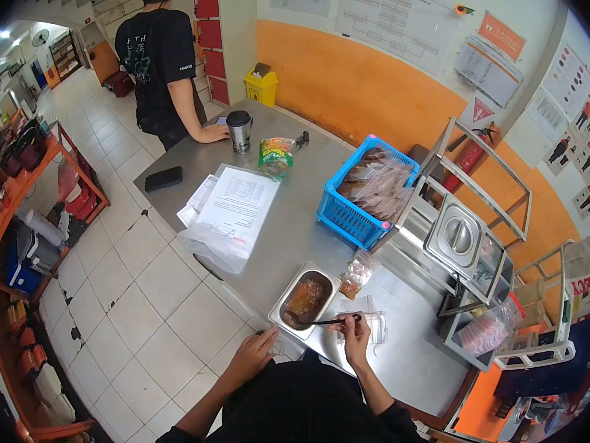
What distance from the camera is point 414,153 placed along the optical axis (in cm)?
137.7

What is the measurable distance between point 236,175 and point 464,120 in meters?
1.473

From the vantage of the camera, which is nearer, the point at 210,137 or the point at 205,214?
the point at 205,214

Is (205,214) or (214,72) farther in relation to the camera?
(214,72)

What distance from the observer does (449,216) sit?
47.3cm

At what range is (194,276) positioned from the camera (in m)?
1.363

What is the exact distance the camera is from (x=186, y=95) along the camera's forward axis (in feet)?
2.204

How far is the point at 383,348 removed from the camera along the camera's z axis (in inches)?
21.66

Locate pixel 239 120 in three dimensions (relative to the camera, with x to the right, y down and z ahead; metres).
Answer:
(-0.192, -0.350, 0.714)

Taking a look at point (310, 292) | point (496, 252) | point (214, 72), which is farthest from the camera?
point (214, 72)

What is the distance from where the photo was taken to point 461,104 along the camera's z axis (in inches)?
40.87

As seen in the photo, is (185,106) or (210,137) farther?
(210,137)

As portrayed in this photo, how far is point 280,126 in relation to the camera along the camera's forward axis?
36.97 inches

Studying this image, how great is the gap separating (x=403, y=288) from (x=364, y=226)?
0.248 meters

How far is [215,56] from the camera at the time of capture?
1697mm

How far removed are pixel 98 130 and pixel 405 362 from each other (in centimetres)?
360.5

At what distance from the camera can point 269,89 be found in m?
1.967

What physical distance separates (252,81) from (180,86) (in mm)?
1553

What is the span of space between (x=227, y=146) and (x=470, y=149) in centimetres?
156.5

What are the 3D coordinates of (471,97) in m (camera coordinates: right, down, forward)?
(1.137, -0.792, 0.953)

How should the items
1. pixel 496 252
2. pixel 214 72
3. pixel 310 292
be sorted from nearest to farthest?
1. pixel 310 292
2. pixel 496 252
3. pixel 214 72

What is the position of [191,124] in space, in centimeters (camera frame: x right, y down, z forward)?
(-40.1, -37.6, 75.9)

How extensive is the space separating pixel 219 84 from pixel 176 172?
1.825 m
